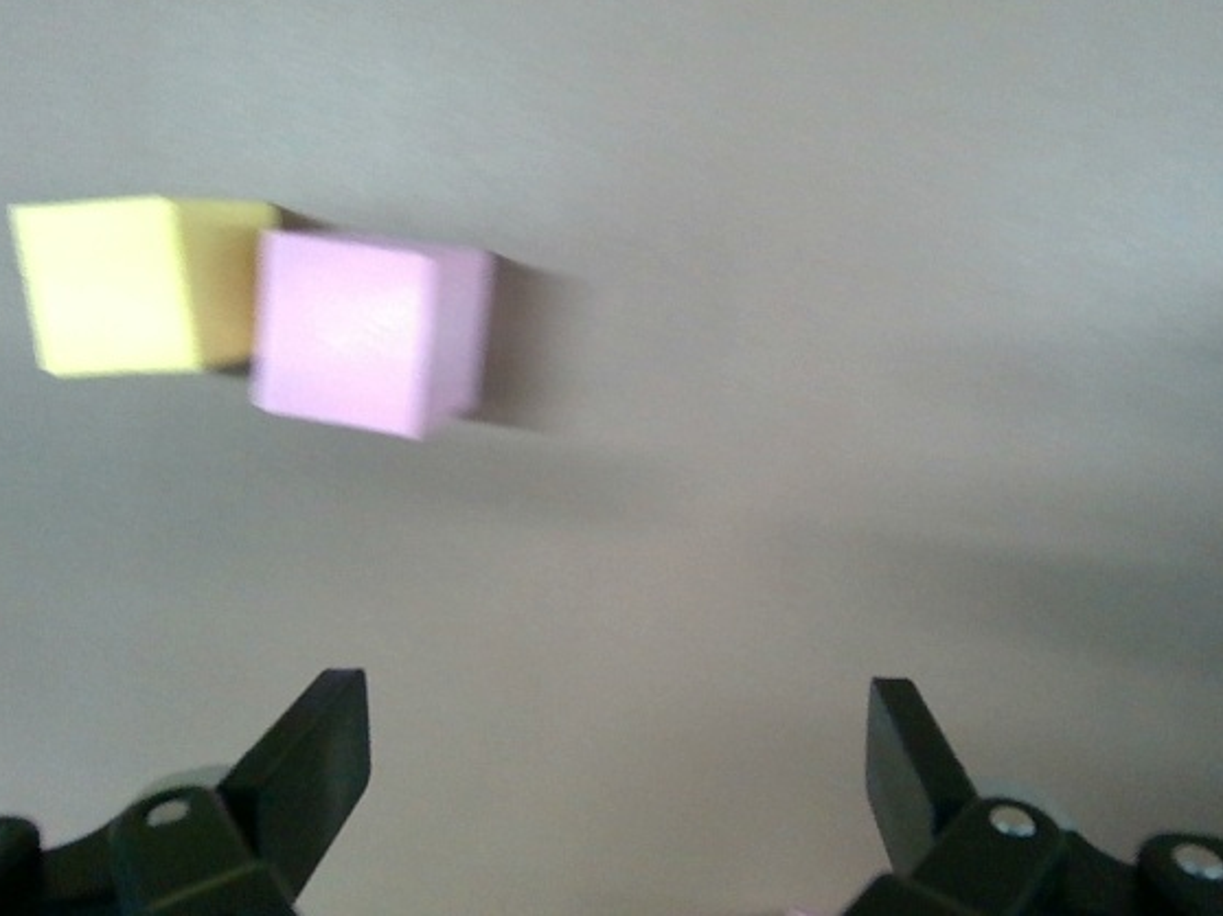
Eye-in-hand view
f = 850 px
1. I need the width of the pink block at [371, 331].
8.4 cm
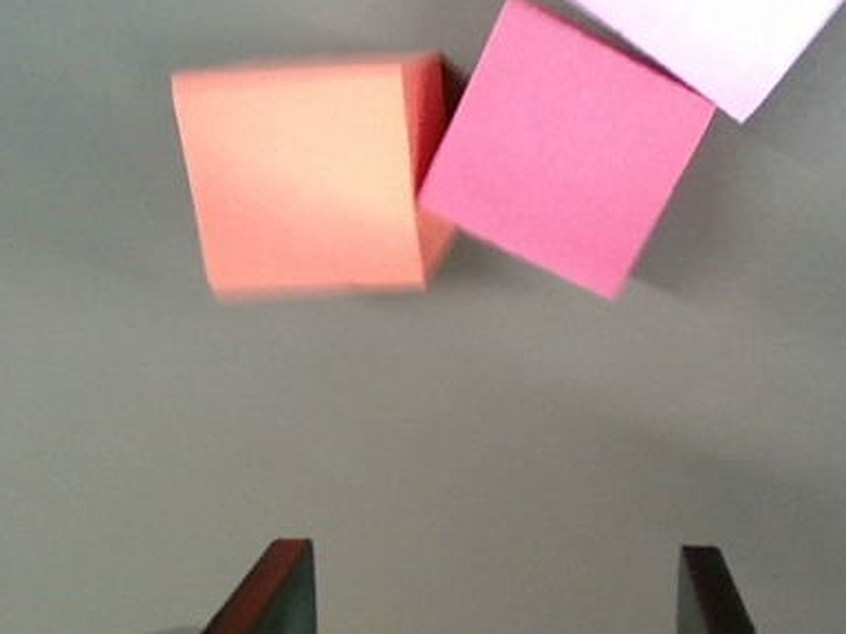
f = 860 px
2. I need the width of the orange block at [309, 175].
6.5 cm
